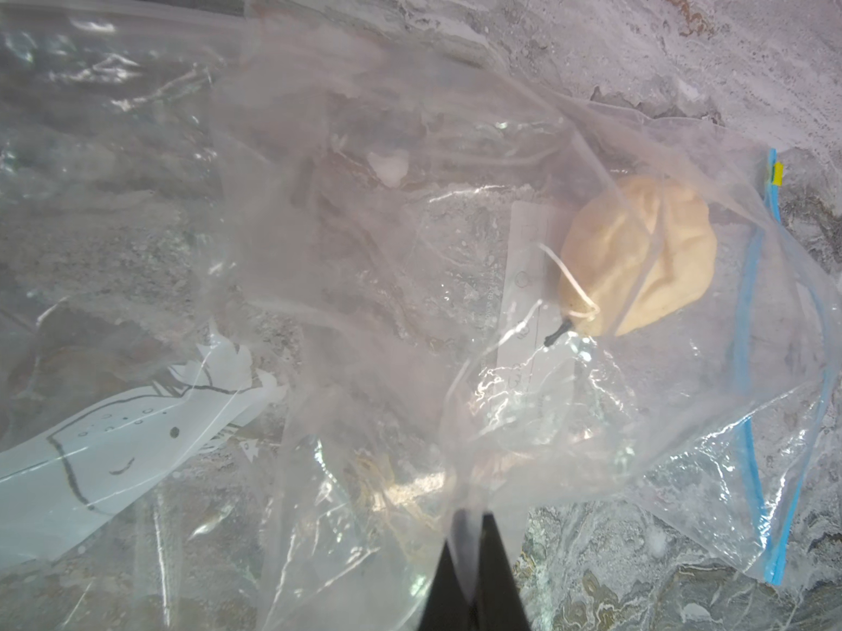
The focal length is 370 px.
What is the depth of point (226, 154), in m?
0.171
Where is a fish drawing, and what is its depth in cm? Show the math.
Pixel: (45, 490)
Edges: (80, 411), (131, 502)
Size in pixels = √((131 - 80)² + (502 - 411)²) = 104 px
Real size ≈ 4.2 cm
Depth = focal length × real size / size in pixels = 370 × 4.2 / 104 = 14.9 cm
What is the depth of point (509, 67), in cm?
20.3
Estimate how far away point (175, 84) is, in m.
0.164
